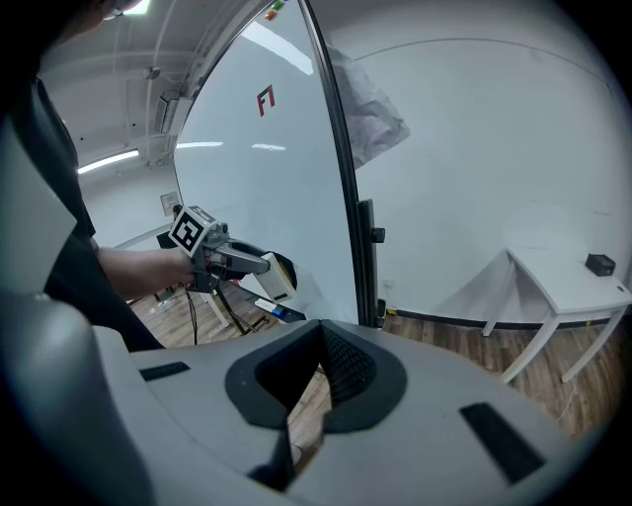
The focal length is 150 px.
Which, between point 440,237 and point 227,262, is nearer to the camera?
point 227,262

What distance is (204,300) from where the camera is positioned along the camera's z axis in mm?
1975

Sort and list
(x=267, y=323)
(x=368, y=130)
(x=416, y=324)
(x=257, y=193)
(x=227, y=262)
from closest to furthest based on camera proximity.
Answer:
1. (x=368, y=130)
2. (x=227, y=262)
3. (x=257, y=193)
4. (x=416, y=324)
5. (x=267, y=323)

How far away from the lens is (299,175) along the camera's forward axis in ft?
0.854

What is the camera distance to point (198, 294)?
7.258 ft

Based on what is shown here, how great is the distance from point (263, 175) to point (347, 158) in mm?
202

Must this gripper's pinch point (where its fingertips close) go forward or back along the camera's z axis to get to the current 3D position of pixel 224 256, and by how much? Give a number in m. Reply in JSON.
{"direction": "forward", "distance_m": 0.131}

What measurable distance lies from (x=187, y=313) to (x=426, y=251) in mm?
3095

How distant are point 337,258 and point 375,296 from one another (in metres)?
0.110

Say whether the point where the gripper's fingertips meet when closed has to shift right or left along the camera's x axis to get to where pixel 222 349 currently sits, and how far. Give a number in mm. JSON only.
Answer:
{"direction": "left", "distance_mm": 42}

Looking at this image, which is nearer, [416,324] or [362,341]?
[362,341]

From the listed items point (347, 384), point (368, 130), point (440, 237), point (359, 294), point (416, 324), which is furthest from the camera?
point (416, 324)

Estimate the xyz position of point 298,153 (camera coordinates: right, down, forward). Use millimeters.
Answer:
(-34, -173, 242)

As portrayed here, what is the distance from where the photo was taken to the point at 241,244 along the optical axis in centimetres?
30.4

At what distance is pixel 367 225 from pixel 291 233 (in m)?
0.176

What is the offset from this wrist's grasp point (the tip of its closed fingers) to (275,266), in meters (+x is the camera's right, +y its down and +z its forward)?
(-0.076, -0.020, 0.173)

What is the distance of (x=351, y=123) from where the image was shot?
0.197 meters

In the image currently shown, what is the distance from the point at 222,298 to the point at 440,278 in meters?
1.780

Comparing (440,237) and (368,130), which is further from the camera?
(440,237)

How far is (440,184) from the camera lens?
2.427ft

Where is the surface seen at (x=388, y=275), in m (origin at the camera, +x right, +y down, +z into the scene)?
(0.595, 0.220, 1.169)

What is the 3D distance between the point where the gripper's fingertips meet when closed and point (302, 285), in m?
0.285

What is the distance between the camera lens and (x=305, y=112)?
200 millimetres

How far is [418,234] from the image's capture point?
93.4 centimetres

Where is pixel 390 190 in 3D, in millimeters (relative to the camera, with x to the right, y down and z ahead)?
(502, -405, 926)

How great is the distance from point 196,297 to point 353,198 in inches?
119.76

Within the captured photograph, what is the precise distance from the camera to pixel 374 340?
7.2 cm
